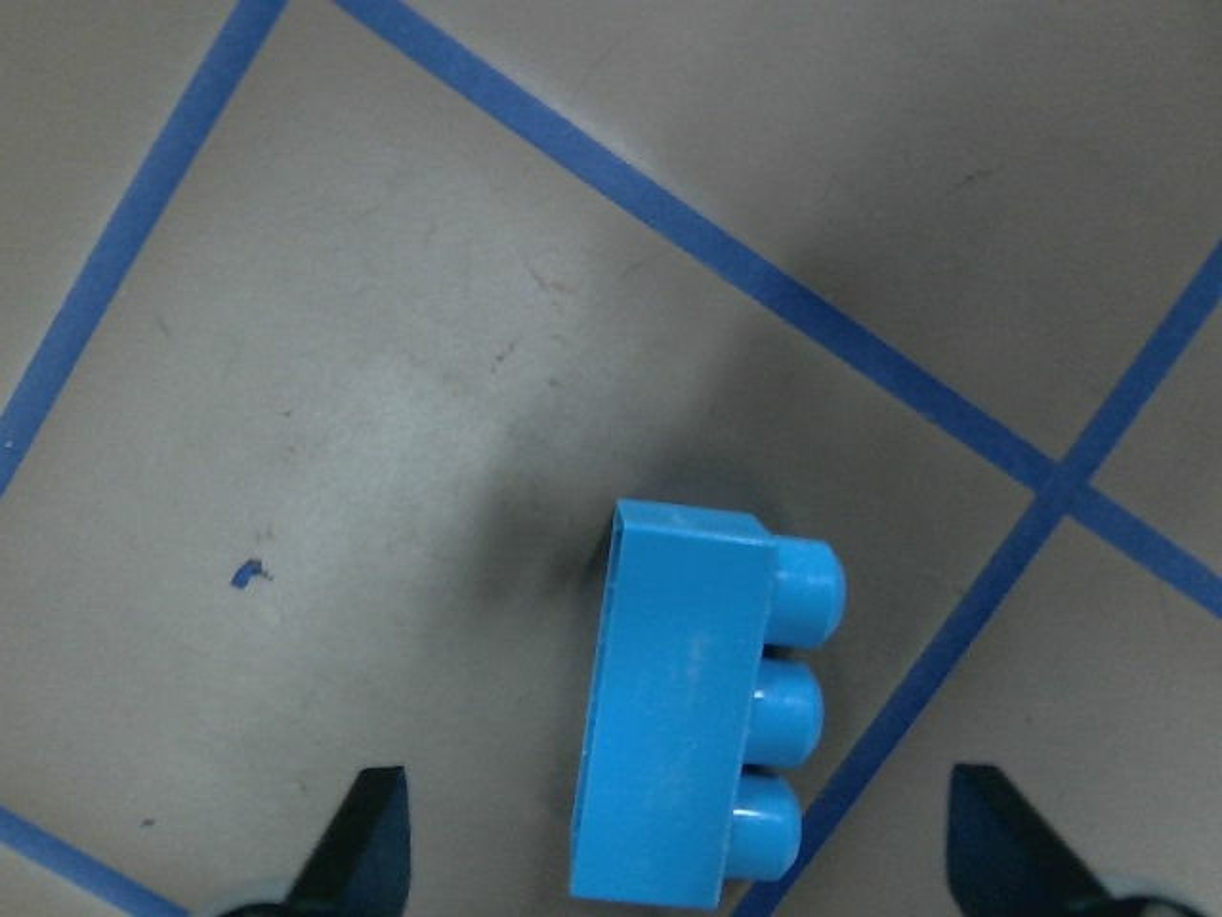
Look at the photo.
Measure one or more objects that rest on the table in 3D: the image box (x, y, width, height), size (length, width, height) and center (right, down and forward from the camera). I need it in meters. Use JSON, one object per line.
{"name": "blue toy brick", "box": [571, 501, 273, 406], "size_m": [0.096, 0.058, 0.031], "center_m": [0.023, 0.061, 0.227]}

